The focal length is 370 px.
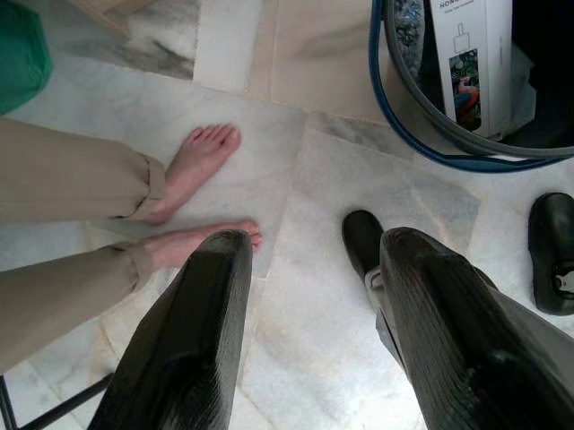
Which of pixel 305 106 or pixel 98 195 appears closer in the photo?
pixel 98 195

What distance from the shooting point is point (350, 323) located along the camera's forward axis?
651 mm

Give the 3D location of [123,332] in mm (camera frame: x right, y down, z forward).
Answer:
(-342, 233, 738)

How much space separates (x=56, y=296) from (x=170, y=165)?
0.31m

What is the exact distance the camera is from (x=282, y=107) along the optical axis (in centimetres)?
66.7

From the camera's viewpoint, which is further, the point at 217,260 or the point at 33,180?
the point at 33,180

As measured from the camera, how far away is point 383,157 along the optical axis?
0.64m

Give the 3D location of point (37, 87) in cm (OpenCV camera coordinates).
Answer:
(-54.2, -28.0, 76.7)

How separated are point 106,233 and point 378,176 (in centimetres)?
55.4

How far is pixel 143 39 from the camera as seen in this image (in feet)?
2.32

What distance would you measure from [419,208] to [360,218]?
10.2 centimetres

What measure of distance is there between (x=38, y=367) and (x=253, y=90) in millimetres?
739

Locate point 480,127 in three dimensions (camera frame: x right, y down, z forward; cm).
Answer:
(27.9, -13.4, 53.5)

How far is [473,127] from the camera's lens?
0.54m

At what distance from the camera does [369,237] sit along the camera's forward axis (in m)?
0.60

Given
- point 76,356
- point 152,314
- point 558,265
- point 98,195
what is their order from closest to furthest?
point 152,314, point 98,195, point 558,265, point 76,356

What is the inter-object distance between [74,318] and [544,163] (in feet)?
2.00

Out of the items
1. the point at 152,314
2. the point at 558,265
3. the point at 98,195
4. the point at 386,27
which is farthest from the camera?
the point at 558,265

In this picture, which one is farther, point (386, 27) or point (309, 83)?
point (309, 83)

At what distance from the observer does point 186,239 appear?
2.105 feet

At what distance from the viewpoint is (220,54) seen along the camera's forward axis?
0.68 meters

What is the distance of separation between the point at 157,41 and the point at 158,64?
1.80 inches

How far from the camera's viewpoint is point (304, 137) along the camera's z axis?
0.66 m
